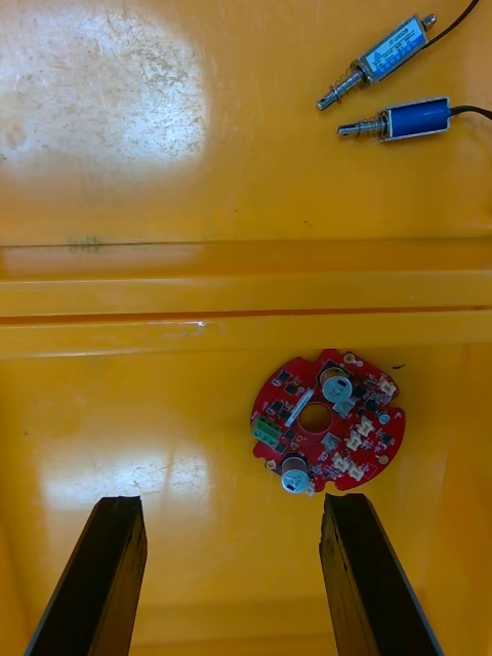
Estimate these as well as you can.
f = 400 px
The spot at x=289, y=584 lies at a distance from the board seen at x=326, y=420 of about 0.143m.
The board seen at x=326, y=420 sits 0.250m from the camera.
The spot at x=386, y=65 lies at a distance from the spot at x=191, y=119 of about 0.094m.
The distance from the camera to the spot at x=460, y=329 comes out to 0.168m.
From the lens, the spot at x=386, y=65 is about 0.180m away.
